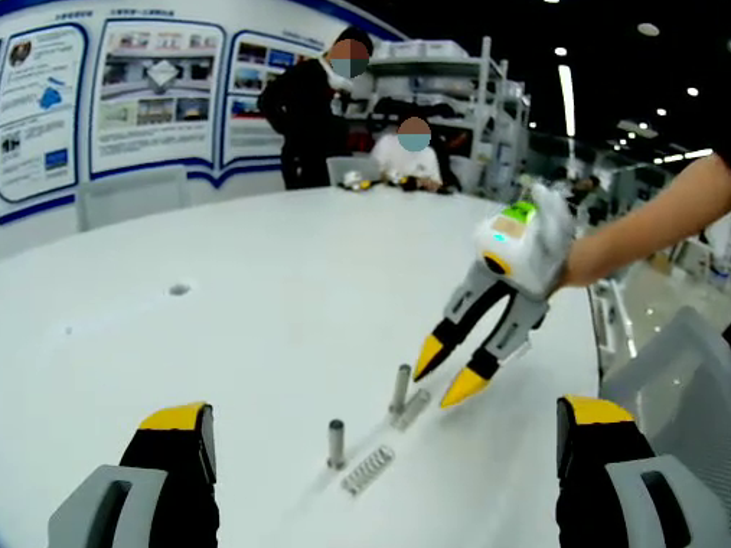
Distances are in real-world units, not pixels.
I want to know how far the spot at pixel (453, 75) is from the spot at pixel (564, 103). 270.1 cm
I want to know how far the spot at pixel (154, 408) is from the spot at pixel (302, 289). 30.4 cm
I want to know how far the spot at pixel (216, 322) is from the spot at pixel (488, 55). 235.3 cm
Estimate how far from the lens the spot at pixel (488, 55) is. 166.9 cm
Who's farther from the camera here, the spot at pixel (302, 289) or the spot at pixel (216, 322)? The spot at pixel (302, 289)
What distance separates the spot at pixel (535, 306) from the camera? 22.9 cm
